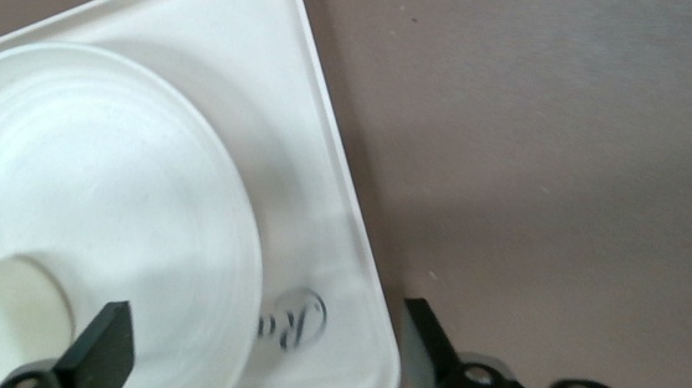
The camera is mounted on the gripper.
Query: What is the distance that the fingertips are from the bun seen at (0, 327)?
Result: Roughly 6.7 in.
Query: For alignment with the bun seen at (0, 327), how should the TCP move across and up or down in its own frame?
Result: 5.6 in to the left, 1.9 in down.
